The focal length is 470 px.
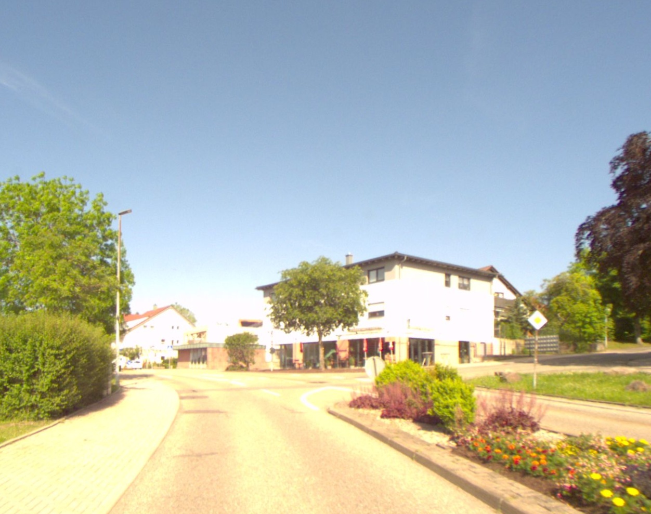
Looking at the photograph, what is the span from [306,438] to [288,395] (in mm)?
8164

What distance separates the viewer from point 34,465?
217 inches

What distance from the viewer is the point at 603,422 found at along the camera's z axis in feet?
35.6

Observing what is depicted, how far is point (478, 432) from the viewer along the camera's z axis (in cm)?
838

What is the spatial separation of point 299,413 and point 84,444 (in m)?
5.56

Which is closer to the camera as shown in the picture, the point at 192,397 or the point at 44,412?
the point at 44,412

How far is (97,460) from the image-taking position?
613 cm

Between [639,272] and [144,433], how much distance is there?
26235mm

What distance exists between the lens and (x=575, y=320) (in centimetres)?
4689

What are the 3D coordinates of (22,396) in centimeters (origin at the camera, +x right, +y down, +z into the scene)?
(-577, 256, 784)

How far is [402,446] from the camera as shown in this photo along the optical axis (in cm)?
703

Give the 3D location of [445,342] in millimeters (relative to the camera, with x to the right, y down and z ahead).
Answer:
(9836, 7477, 42066)

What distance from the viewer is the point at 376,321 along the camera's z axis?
131 ft

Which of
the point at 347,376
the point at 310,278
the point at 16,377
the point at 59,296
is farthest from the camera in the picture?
the point at 310,278

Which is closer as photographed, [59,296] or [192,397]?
[59,296]

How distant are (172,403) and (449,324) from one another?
1291 inches

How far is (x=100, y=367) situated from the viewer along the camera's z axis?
1135 centimetres

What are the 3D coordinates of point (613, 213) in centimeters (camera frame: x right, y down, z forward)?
(1516, -191, 2988)

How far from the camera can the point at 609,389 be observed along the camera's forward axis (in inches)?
599

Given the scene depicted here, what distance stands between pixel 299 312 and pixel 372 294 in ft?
30.9

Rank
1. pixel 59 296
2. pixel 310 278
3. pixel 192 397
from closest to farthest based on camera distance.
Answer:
pixel 59 296, pixel 192 397, pixel 310 278

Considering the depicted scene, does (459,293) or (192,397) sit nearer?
(192,397)

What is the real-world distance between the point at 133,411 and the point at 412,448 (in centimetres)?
762
